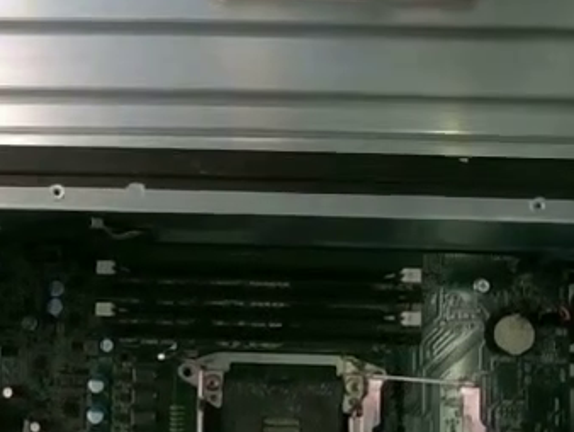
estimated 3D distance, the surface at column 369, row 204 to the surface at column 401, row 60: 0.213 m.
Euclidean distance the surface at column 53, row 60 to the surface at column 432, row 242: 0.226 m.
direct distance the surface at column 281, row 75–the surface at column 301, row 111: 0.023 m.
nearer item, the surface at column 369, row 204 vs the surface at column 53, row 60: The surface at column 369, row 204.
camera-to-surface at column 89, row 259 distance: 0.324 m.
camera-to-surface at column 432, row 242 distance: 0.305 m.
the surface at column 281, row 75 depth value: 0.382 m.
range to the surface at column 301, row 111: 0.380 m.
